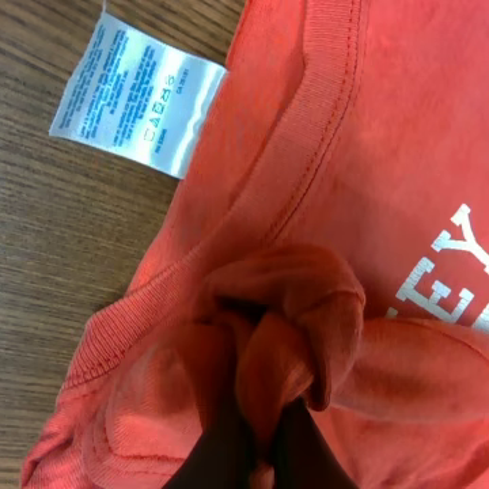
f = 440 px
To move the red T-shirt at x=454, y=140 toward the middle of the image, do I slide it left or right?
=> left
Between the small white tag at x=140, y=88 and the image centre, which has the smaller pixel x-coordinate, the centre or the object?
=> the object
